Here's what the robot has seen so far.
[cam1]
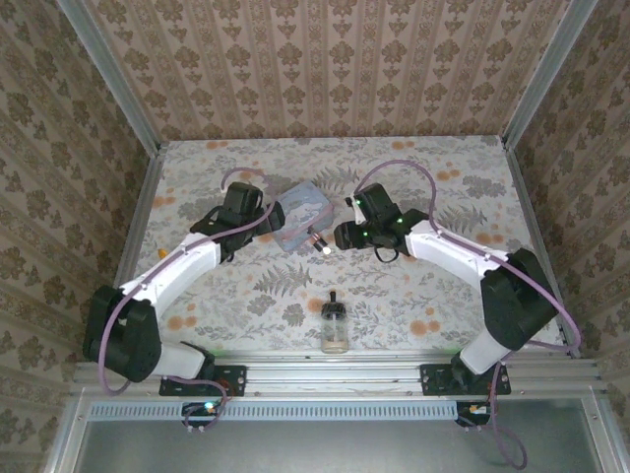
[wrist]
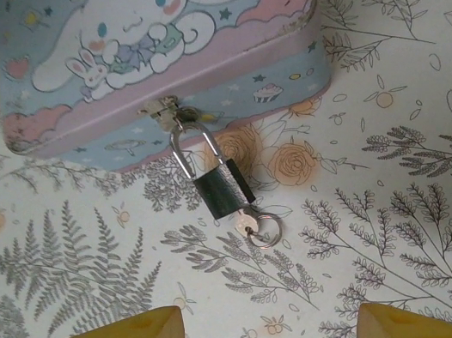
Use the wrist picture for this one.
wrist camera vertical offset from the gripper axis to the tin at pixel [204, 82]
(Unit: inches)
In the eye-in-hand camera, the up/down gap between the gripper's aim and the tin at pixel [204, 82] is 2.1 in up.
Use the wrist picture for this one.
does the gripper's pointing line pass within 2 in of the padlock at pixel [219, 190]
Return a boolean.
true
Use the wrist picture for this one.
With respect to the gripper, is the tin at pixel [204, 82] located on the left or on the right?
Aligning the TCP with the tin at pixel [204, 82] requires a shift to the left.
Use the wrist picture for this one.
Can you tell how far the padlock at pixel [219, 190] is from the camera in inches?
The picture puts the padlock at pixel [219, 190] at a depth of 7.6 in.
